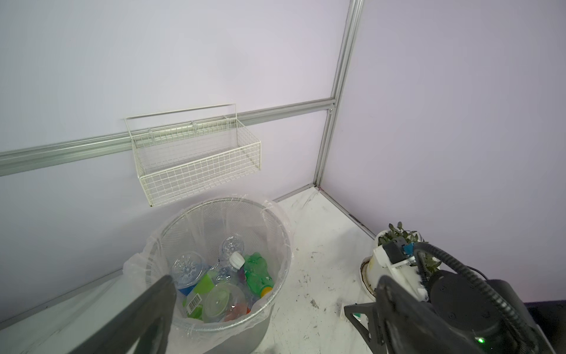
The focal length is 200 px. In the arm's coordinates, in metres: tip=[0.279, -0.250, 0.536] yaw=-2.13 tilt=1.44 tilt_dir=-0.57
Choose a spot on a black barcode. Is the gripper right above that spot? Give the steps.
Black barcode: at (197, 299)
Where the gripper would land: below the image
Error right in the image ≈ -0.133 m
Error up in the image ≈ 0.150 m
Image right, in the arm's axes = (cos(yaw), sin(yaw)) = (cos(-2.13), sin(-2.13)) = (-0.531, -0.848)
Image up, in the arm's axes = (-sin(yaw), cos(yaw)) = (0.848, -0.531)
Move = error right · image right + error up · image up = -0.133 · (-0.531, -0.848) + 0.150 · (0.848, -0.531) = (0.198, 0.033) m
New position = tip + move = (0.279, -0.250) + (0.198, 0.033) = (0.477, -0.217) m
Length of the move = √(0.198² + 0.033²) = 0.201 m
Lined up (within 0.02 m)? 0.201 ≥ 0.02, so no
